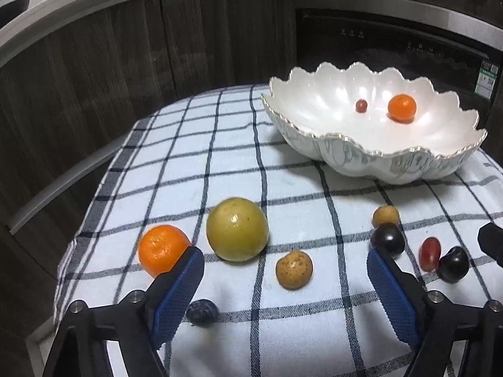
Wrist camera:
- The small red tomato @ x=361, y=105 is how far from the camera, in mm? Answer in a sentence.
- From the viewpoint of this photo, the small red tomato @ x=361, y=105 is 342 mm away.
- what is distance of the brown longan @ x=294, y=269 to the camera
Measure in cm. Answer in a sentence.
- The brown longan @ x=294, y=269 lies at roughly 14.6 cm from the camera.
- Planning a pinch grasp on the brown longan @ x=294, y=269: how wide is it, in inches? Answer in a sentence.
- The width across the brown longan @ x=294, y=269 works out to 1.1 in.
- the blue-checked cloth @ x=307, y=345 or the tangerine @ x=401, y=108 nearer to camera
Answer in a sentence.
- Between the blue-checked cloth @ x=307, y=345 and the tangerine @ x=401, y=108, the one closer to the camera is the blue-checked cloth.
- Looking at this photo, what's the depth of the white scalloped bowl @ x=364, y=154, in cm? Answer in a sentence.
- The depth of the white scalloped bowl @ x=364, y=154 is 17.7 cm.
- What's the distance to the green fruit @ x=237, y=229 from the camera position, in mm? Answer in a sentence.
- In camera coordinates, the green fruit @ x=237, y=229 has a depth of 156 mm.
